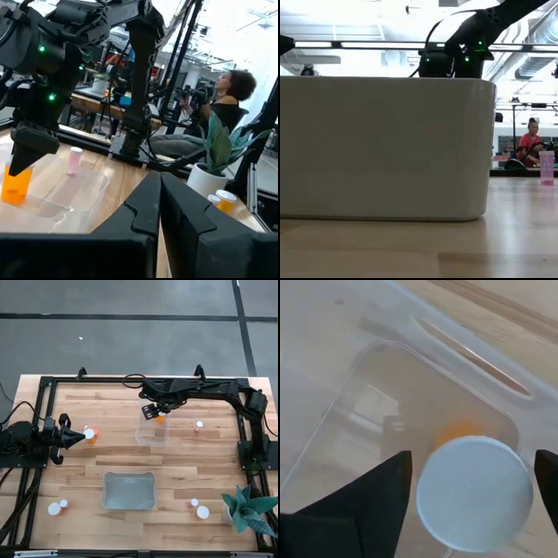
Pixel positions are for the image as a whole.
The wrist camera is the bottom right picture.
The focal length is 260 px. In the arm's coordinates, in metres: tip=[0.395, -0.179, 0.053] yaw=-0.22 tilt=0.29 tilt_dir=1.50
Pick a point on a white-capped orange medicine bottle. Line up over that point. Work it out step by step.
White-capped orange medicine bottle: at (470, 491)
Spot straight below the gripper: (478, 458)
Gap right in the image: about -0.004 m
Gap up in the image: about -0.010 m
Image right, in the arm's axes = (cos(yaw), sin(yaw)) = (cos(-0.22), sin(-0.22)) = (0.976, -0.218)
Image up, in the arm's axes = (-sin(yaw), cos(yaw)) = (0.218, 0.976)
Move = gap right * image right + gap up * image up = -0.004 * (0.976, -0.218) + (-0.010) * (0.218, 0.976) = (-0.006, -0.009) m
Goal = tip + move = (0.395, -0.179) + (-0.006, -0.009) = (0.389, -0.188) m
Distance to move = sqrt((-0.006)^2 + (-0.009)^2) = 0.011 m
Lined up already (within 0.02 m)? 0.011 < 0.02, so yes
